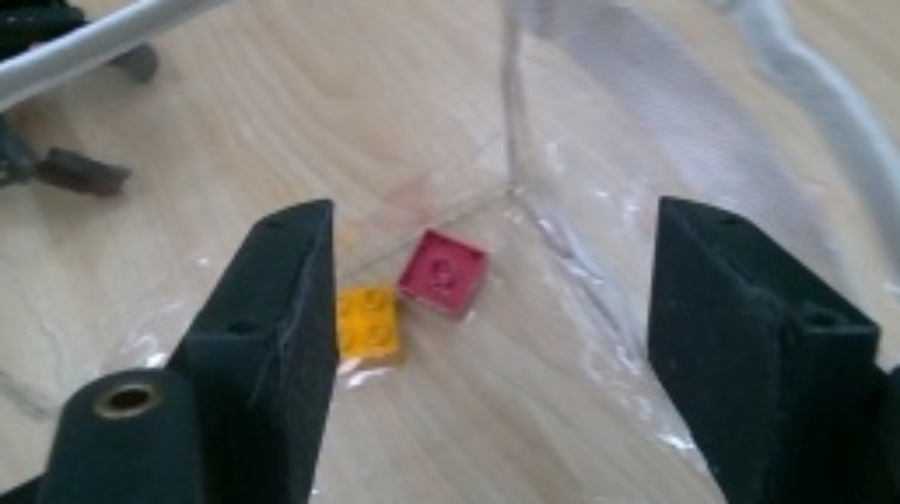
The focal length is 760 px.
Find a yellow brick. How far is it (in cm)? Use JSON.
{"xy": [365, 323], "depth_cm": 32.6}
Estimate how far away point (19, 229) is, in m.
0.400
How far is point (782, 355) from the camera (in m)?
0.071
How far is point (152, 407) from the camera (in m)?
0.065
